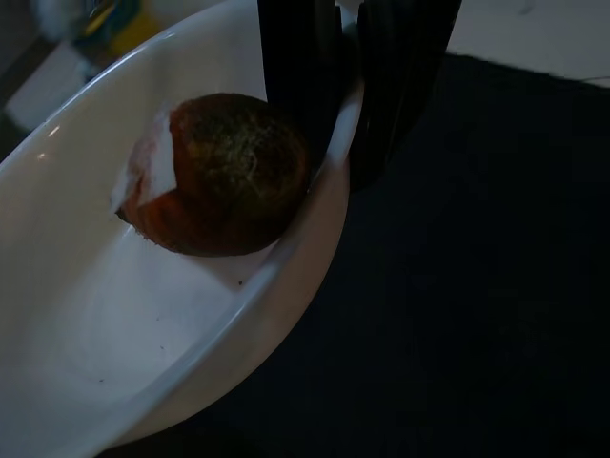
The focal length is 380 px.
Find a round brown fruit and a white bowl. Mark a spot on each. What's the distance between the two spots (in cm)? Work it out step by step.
Round brown fruit: pixel (242, 171), depth ≈ 6.8 cm
White bowl: pixel (126, 334), depth ≈ 13.8 cm
Gap in the image plane ≈ 7.2 cm
Depth gap = 13.8 − 6.8 = 7.0 cm
Distance = √(gap in the image plane² + depth gap²) = √(7.2² + 7.0²) = 10.0 cm
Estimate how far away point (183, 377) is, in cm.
6.4
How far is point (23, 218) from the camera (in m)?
0.157
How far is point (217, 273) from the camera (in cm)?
12.8
